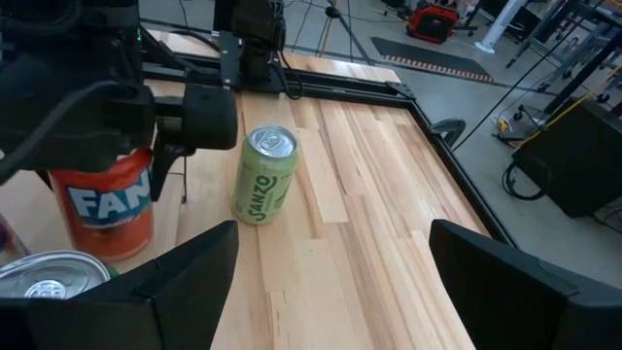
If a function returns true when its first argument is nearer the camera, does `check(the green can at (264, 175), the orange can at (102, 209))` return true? no
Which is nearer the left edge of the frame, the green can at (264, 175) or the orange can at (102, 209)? the orange can
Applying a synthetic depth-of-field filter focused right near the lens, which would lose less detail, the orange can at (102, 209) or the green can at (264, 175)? the orange can
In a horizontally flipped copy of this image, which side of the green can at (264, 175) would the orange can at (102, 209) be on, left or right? right
